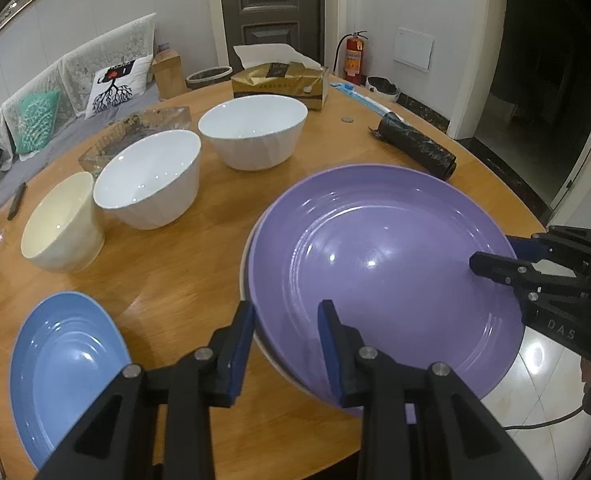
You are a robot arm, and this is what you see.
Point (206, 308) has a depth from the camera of 17.5 cm.
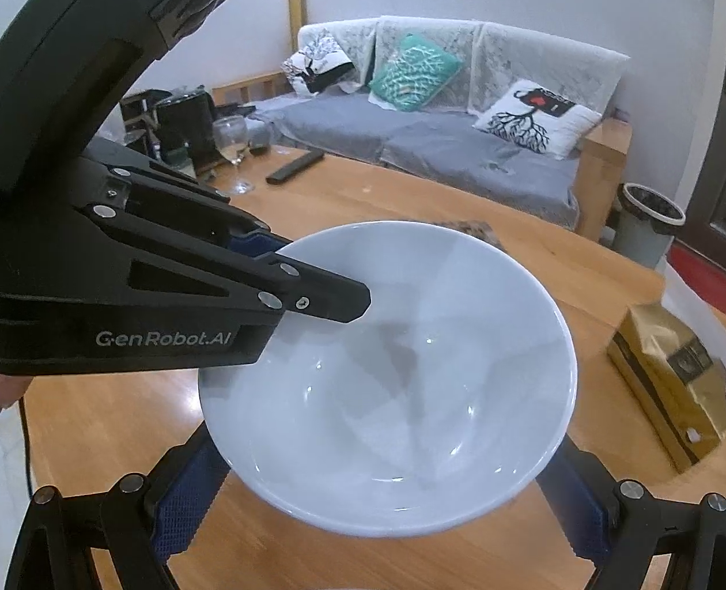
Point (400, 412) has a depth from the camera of 13.6 cm.
